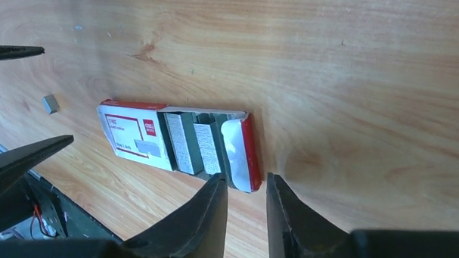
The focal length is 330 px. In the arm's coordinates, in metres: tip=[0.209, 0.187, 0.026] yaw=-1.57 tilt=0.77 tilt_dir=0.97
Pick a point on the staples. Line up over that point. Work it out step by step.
Staples: pixel (205, 147)
Spot straight below the gripper: (242, 174)
Gap right in the image ≈ -0.026 m
Gap up in the image ≈ 0.006 m
Image right, in the arm's axes = (cos(yaw), sin(yaw)) = (cos(-1.57), sin(-1.57)) = (0.001, -1.000)
Image up, in the arm's axes = (-sin(yaw), cos(yaw)) = (1.000, 0.001)
Move = gap right × image right + gap up × image up = -0.026 × (0.001, -1.000) + 0.006 × (1.000, 0.001) = (0.006, 0.026) m
New position = tip + move = (0.209, 0.187) + (0.006, 0.026) = (0.215, 0.213) m
Length of the move = √(0.006² + 0.026²) = 0.027 m
Already lined up (within 0.02 m)? 0.027 ≥ 0.02, so no
